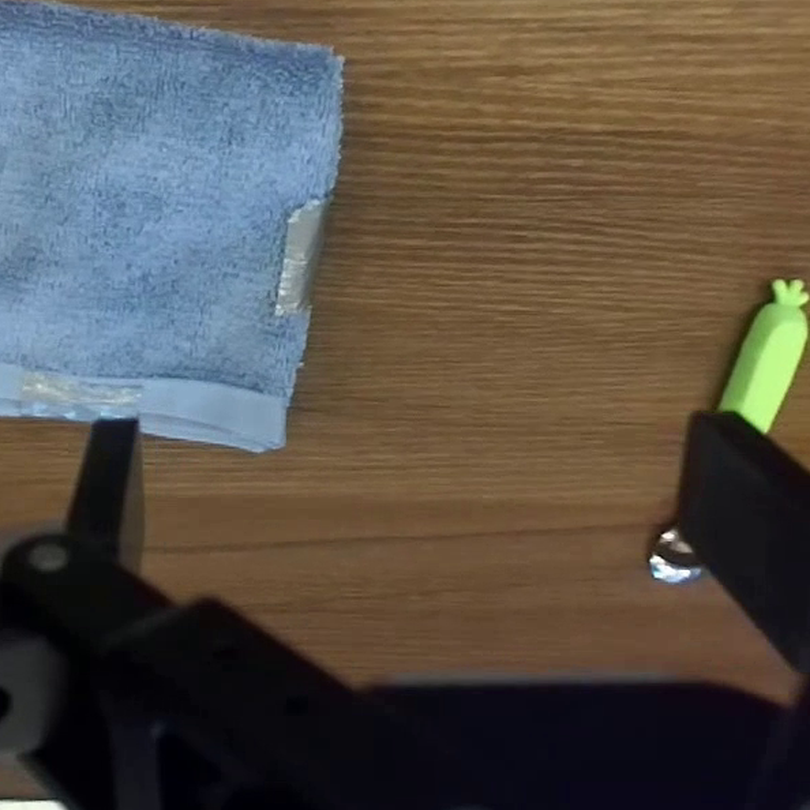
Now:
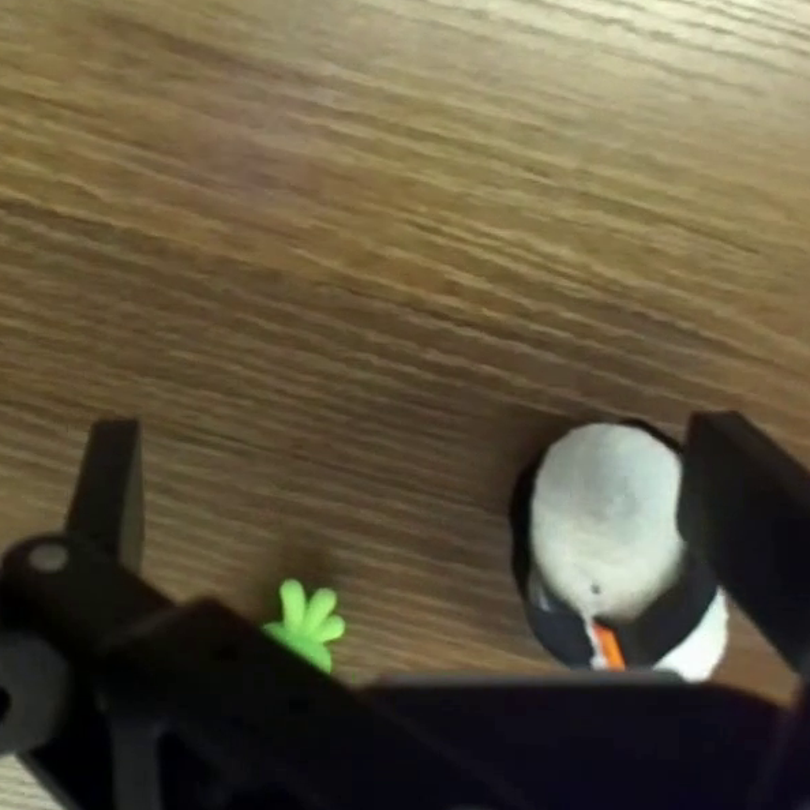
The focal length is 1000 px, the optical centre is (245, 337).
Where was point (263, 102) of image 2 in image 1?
[732, 55]
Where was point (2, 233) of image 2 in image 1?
[613, 149]
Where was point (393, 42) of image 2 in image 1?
[792, 9]
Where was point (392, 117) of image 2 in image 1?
[796, 45]
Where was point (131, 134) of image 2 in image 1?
[670, 86]
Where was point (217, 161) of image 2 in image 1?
[713, 88]
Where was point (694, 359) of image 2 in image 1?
out of view
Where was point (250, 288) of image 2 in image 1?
[734, 144]
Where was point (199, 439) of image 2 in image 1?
[717, 224]
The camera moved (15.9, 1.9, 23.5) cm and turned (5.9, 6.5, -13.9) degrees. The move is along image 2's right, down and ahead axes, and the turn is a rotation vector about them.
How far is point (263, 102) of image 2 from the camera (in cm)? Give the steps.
Same point in image 1: (732, 55)
Lens distortion: small
Corrected for the turn = (732, 55) rotated by (-5.9, -6.5, 13.9) degrees = (630, 276)
Disparity in x = 630 − 263 = 367 px
Pixels from centre = 630 − 245 = 385 px
Depth = (focal length × move right − pixels from centre × move ahead) ÷ disparity = (1000 × 15.9 − 385 × 23.5) ÷ 367 = (15900 − 9047.5) ÷ 367 = 6852.5 ÷ 367 = 18.7 cm
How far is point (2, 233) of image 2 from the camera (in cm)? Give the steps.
Same point in image 1: (613, 149)
Lens distortion: small
Corrected for the turn = (613, 149) rotated by (-5.9, -6.5, 13.9) degrees = (507, 334)
Disparity in x = 507 − 2 = 505 px
Pixels from centre = 507 − 245 = 262 px
Depth = (focal length × move right − pixels from centre × move ahead) ÷ disparity = (1000 × 15.9 − 262 × 23.5) ÷ 505 = (15900 − 6157) ÷ 505 = 9743 ÷ 505 = 19.3 cm
